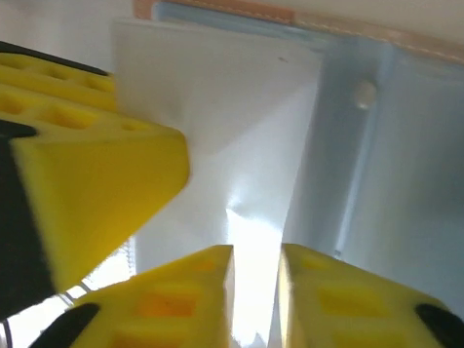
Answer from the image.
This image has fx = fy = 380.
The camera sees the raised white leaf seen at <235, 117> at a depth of 4in.
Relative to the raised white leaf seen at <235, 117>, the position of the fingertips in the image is lower.
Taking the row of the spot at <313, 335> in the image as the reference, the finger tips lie above it.
